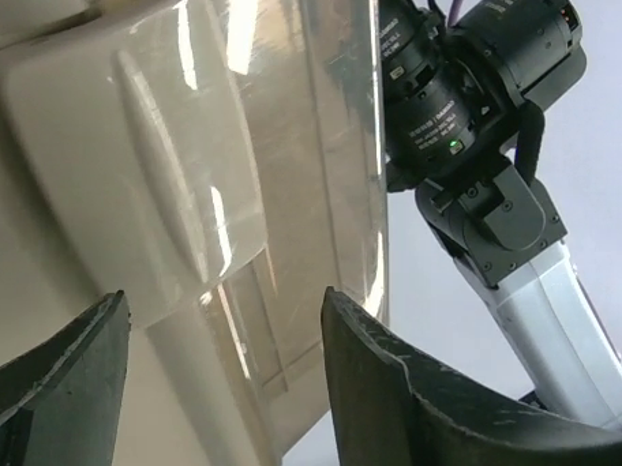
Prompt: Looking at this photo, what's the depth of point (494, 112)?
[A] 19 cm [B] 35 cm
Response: B

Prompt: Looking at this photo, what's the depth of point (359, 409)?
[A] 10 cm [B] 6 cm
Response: A

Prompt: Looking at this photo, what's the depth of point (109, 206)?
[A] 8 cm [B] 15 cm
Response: B

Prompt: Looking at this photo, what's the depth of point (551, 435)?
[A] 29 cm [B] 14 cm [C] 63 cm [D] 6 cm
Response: D

